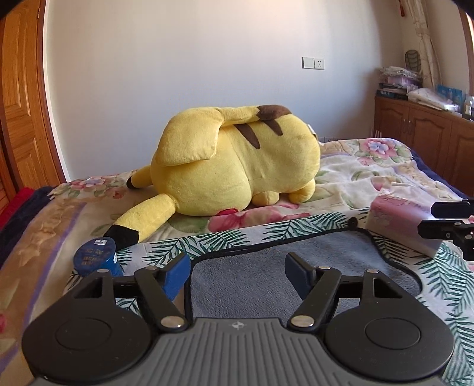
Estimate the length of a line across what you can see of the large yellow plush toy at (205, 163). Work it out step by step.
Physical size ≈ 22.6 cm
Edge pixels: (191, 108), (218, 215)
Apparent size = √((218 - 191)² + (215 - 108)²) = 110 px
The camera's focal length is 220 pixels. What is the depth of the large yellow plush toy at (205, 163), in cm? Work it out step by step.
Depth = focal length · physical size / apparent size = 220 · 22.6 / 110 = 45.2 cm
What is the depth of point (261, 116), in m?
0.44
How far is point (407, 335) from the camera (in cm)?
4.3
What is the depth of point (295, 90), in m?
1.32
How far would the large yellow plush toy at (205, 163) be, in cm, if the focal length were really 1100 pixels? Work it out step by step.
Depth = focal length · physical size / apparent size = 1100 · 22.6 / 110 = 226.0 cm
